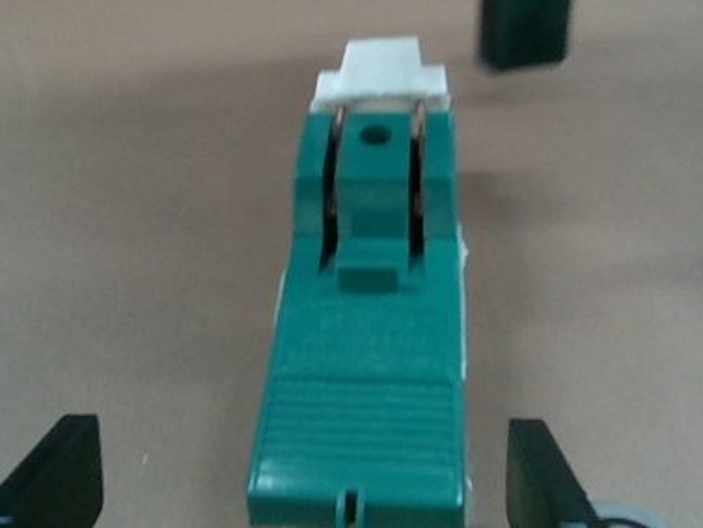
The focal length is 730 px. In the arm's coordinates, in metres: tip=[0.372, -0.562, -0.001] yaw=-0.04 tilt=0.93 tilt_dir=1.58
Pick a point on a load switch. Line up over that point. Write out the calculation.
Load switch: at (364, 359)
Going straight down, the gripper lands at: (303, 462)
Error right in the picture ≈ 0.014 m
Error up in the picture ≈ 0.014 m
Picture right, in the arm's axes = (cos(yaw), sin(yaw)) = (cos(-0.04), sin(-0.04)) = (0.999, -0.040)
Picture up, in the arm's axes = (-sin(yaw), cos(yaw)) = (0.040, 0.999)
Move = error right × picture right + error up × picture up = 0.014 × (0.999, -0.040) + 0.014 × (0.040, 0.999) = (0.015, 0.013) m
Goal = tip + move = (0.372, -0.562) + (0.015, 0.013) = (0.387, -0.549) m
Length of the move = √(0.015² + 0.013²) = 0.01985 m
Lined up before the move (within 0.02 m)? 0.01985 < 0.02, so yes
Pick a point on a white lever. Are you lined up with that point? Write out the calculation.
White lever: at (381, 73)
Going straight down, the gripper lands at: (303, 462)
Error right in the picture ≈ 0.023 m
Error up in the picture ≈ 0.098 m
Picture right, in the arm's axes = (cos(yaw), sin(yaw)) = (cos(-0.04), sin(-0.04)) = (0.999, -0.040)
Picture up, in the arm's axes = (-sin(yaw), cos(yaw)) = (0.040, 0.999)
Move = error right × picture right + error up × picture up = 0.023 × (0.999, -0.040) + 0.098 × (0.040, 0.999) = (0.027, 0.097) m
Goal = tip + move = (0.372, -0.562) + (0.027, 0.097) = (0.399, -0.465) m
Length of the move = √(0.027² + 0.097²) = 0.101 m
Lined up (within 0.02 m)? 0.101 ≥ 0.02, so no
